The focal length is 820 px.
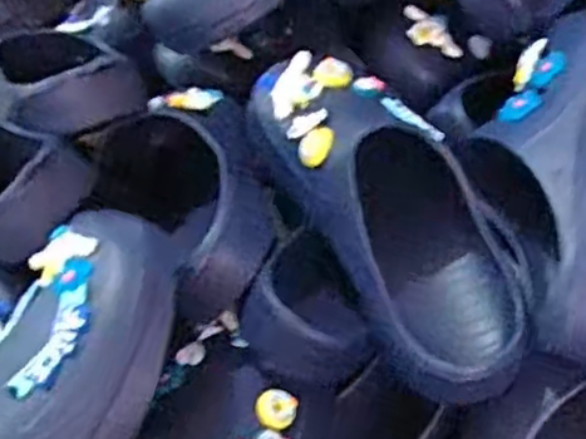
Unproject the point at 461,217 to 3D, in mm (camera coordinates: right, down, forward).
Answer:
(102, -1, 494)

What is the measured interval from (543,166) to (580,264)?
68mm

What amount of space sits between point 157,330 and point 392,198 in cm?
15.5

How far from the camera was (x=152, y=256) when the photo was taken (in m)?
0.468

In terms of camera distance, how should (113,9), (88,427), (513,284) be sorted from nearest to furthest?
1. (88,427)
2. (513,284)
3. (113,9)

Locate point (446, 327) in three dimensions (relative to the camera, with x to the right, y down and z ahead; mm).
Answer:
(89, 63, 472)

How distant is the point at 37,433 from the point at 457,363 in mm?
226

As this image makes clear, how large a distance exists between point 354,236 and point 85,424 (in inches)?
7.12

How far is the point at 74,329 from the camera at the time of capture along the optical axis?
17.15 inches

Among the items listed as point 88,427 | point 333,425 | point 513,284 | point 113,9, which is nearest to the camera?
point 88,427

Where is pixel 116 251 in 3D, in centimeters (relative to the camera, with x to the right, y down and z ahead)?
(-10.0, 1.8, 46.6)

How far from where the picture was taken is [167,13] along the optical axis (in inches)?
26.46

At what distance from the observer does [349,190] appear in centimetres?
47.8

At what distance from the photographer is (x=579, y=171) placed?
458 mm

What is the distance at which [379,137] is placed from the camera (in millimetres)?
475

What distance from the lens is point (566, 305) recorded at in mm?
427

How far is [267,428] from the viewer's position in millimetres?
503

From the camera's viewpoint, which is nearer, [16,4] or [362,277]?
[362,277]

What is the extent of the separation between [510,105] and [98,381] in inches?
11.67

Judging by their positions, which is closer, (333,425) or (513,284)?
(513,284)

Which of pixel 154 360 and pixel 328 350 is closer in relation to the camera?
pixel 154 360

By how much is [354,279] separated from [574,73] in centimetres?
18.6

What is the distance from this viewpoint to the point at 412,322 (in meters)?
0.472
